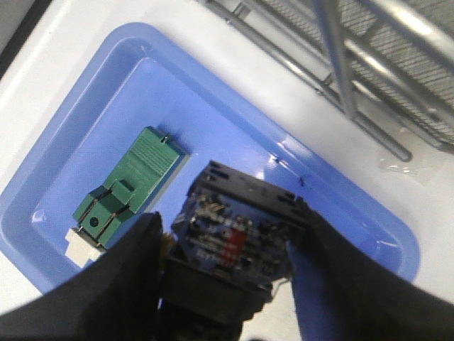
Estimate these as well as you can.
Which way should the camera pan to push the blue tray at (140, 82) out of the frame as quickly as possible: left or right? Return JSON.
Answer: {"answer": "right"}
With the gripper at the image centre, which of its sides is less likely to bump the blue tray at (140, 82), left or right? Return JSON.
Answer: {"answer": "right"}
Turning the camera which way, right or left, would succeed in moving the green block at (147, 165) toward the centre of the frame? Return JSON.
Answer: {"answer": "left"}
